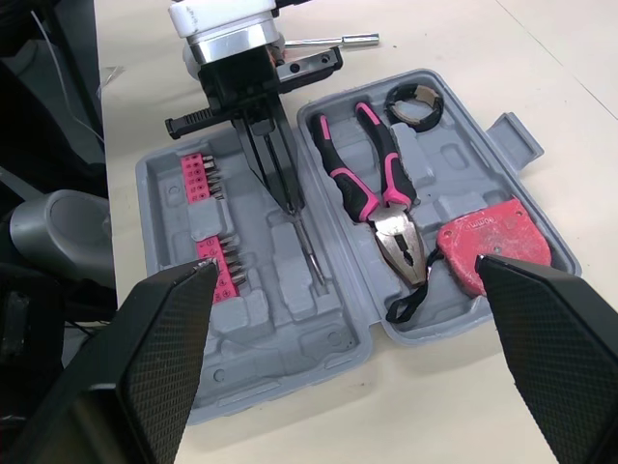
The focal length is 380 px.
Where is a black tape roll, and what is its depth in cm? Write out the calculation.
Position in the image: (417, 92)
Opposite edges: (386, 97), (441, 115)
Size in the image = sqrt((441 - 386)^2 + (115 - 97)^2) = 58 px
True size ≈ 4.5 cm
Depth = focal length * true size / size in the image = 380 * 4.5 / 58 = 29.5 cm
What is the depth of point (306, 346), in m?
0.22
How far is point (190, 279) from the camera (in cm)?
8.2
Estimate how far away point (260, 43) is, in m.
0.18
